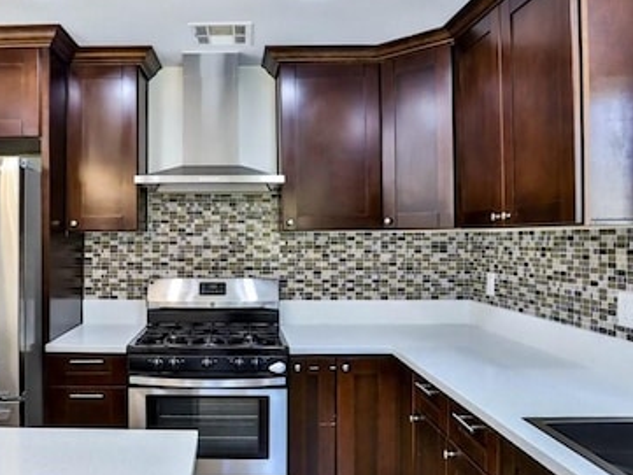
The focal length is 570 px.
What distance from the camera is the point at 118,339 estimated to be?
2.75 m

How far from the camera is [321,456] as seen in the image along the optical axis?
2.73m

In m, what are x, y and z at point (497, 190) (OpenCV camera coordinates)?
(0.72, -0.19, 2.49)

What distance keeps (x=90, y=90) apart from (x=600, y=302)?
8.42 ft

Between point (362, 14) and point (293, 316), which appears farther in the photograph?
point (293, 316)

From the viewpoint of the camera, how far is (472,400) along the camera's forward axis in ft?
6.08

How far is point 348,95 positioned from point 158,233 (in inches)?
51.8

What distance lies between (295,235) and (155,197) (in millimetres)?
855

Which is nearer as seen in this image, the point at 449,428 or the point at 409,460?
the point at 449,428

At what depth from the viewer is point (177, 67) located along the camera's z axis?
10.7ft

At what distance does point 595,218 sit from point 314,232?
1.65 meters

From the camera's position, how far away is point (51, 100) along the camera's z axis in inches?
107

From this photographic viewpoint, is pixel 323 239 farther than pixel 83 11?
Yes

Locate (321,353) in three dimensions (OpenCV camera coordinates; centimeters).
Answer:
(2, 55, 271)

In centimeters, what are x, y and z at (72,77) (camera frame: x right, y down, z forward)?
(-131, -86, 296)

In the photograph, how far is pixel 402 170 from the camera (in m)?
3.10

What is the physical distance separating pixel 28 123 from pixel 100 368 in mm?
1256

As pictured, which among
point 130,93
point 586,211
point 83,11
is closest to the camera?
point 586,211

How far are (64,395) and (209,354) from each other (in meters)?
0.73

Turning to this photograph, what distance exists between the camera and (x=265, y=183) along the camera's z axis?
3013 millimetres

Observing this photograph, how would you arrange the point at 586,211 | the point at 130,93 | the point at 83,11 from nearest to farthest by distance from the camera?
1. the point at 586,211
2. the point at 83,11
3. the point at 130,93

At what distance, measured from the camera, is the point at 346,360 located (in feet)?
9.00

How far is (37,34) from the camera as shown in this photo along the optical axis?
8.64ft
